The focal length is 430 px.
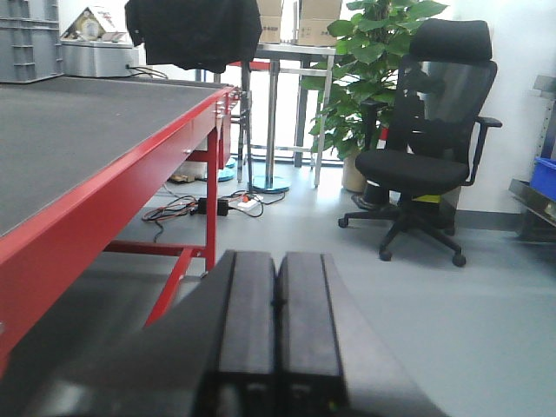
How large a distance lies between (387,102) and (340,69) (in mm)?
470

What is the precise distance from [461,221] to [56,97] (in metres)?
2.191

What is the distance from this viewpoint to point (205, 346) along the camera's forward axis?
3.01 inches

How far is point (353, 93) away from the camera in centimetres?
263.8

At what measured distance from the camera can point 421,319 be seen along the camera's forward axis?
163.5cm

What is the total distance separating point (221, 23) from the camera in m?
1.780

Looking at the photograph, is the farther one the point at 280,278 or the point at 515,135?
the point at 515,135

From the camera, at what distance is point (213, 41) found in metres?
1.820

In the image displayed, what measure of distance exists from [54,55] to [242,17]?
2.511ft

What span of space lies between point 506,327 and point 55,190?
165.7 centimetres

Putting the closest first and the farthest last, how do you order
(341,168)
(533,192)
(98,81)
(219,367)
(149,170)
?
(219,367)
(149,170)
(98,81)
(533,192)
(341,168)

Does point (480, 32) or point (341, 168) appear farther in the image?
point (341, 168)

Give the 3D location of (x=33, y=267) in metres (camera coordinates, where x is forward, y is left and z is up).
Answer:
(0.447, 0.246, -0.085)

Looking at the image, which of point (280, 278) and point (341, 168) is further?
point (341, 168)

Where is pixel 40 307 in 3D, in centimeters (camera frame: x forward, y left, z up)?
(45.6, 24.4, -13.0)

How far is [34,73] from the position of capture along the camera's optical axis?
1.571 metres

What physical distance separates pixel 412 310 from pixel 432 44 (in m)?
1.402

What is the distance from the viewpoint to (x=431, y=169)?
202.0cm

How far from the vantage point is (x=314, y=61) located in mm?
3291

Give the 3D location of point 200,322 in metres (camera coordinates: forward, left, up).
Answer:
(0.084, 0.014, -0.027)

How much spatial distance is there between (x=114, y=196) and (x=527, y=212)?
2.404 meters

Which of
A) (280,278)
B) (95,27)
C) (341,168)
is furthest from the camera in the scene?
(341,168)

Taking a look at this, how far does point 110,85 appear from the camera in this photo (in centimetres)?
169.7
